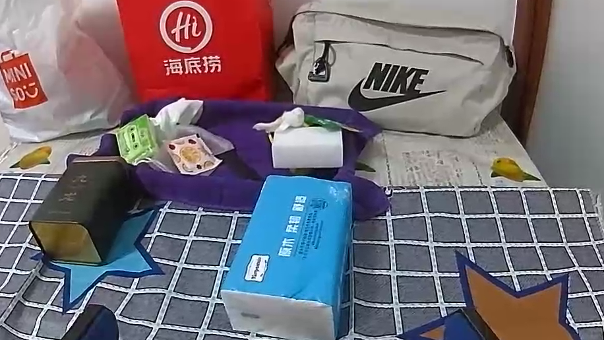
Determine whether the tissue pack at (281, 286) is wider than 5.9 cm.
yes
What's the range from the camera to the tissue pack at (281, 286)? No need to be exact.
30 cm
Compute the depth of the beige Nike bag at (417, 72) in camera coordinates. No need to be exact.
55 cm
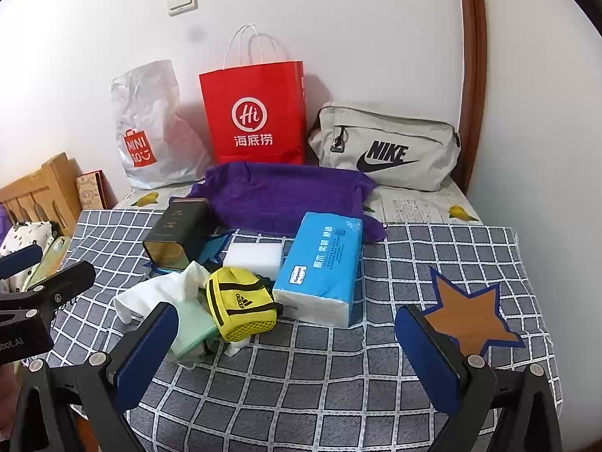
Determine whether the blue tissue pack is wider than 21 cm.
no
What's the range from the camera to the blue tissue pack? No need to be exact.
28 cm
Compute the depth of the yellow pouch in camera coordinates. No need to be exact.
27 cm
